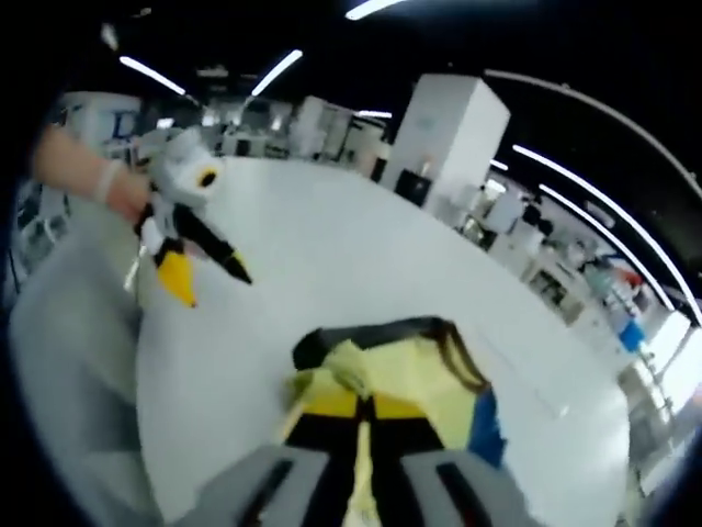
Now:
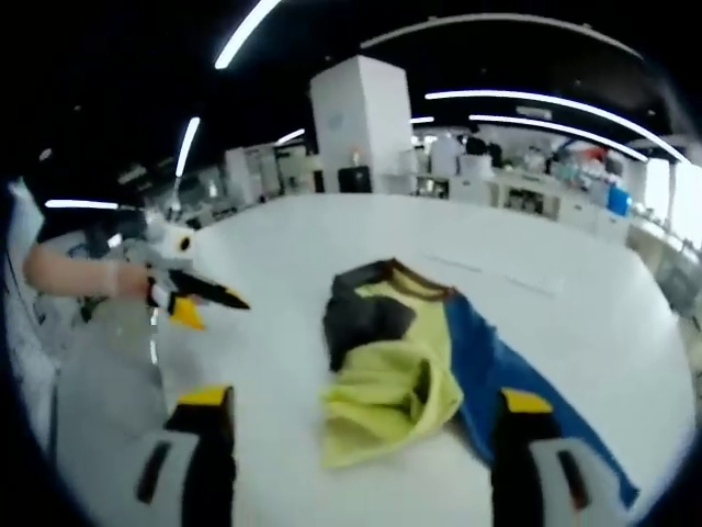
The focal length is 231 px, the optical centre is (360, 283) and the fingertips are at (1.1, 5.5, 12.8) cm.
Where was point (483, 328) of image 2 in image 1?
[497, 438]
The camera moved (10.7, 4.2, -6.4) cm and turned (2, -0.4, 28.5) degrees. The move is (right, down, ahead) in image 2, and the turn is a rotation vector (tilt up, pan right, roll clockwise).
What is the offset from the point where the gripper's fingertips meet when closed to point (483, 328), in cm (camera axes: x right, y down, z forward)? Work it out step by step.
Same point in image 1: (497, 438)
Lens distortion: too large to triangulate
Depth by eye ≈ 28.4 cm
Right of the camera ≈ 17.0 cm
Down from the camera ≈ 6.3 cm
From the fingertips = (right, down, depth) - fingertips = (17.0, 6.3, 28.4) - (1.1, 5.5, 12.8) = (15.9, 0.8, 15.6) cm
Between the fingers? no
